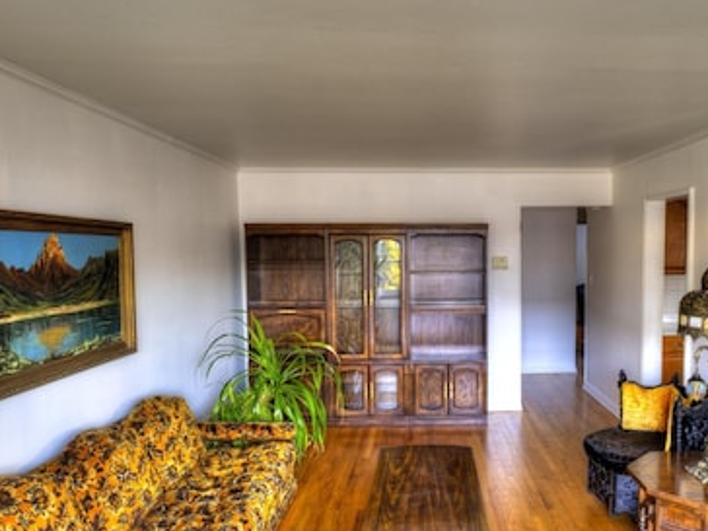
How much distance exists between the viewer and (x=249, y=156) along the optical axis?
18.1 feet

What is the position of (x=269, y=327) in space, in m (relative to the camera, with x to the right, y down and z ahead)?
(-0.78, 0.61, 6.06)

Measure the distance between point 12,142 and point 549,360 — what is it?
21.7 ft

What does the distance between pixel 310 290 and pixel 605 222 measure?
3.09 meters

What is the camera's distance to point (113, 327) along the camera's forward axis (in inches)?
145

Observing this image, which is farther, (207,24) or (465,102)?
(465,102)

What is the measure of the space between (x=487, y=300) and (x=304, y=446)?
251 centimetres

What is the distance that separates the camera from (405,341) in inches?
227

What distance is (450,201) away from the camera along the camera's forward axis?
5995 mm

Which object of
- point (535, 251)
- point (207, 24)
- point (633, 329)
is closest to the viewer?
point (207, 24)

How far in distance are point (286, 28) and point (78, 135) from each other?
67.1 inches

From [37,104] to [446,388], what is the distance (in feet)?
13.0

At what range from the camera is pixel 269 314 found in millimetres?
6044

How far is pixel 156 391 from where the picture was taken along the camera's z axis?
13.9 ft

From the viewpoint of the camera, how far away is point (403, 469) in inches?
129

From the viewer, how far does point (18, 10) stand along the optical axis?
2.24 metres

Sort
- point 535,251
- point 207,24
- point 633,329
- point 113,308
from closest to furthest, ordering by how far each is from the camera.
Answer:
1. point 207,24
2. point 113,308
3. point 633,329
4. point 535,251

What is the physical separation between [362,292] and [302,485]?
6.66 feet

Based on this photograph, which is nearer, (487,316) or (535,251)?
(487,316)

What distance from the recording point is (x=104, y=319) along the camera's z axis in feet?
11.7

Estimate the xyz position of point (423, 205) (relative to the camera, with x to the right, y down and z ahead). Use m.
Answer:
(0.71, -0.59, 6.02)

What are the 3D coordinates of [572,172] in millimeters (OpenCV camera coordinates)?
(2202, -938, 5898)

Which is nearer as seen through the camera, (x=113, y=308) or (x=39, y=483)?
(x=39, y=483)
